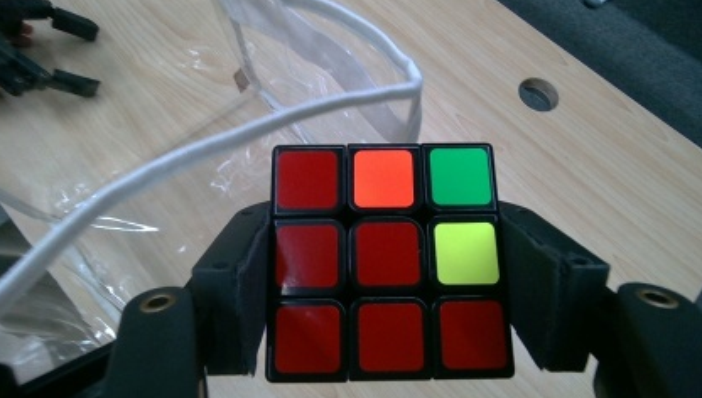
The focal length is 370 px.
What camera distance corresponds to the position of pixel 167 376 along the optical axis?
49mm

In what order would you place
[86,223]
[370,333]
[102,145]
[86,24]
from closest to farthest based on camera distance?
[370,333]
[86,223]
[102,145]
[86,24]

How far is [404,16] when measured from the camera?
1.510ft

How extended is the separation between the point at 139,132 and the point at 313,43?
0.702 ft

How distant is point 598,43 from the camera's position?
1.17m

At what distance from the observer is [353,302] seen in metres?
0.09

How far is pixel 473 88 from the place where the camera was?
0.43 meters

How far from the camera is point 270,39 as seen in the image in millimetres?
434

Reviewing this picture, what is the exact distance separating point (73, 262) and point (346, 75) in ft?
1.08

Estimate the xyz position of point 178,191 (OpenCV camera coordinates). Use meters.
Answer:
(-0.170, -0.007, 0.358)

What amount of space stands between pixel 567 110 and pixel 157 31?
49.1 cm

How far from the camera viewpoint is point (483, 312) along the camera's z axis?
8.5cm

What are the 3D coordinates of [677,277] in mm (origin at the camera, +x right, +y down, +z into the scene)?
(326, 78, 366)

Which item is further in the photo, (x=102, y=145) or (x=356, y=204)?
(x=102, y=145)

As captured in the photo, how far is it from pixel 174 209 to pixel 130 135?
10.0 cm

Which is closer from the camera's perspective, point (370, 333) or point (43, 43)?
point (370, 333)

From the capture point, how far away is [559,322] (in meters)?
0.07

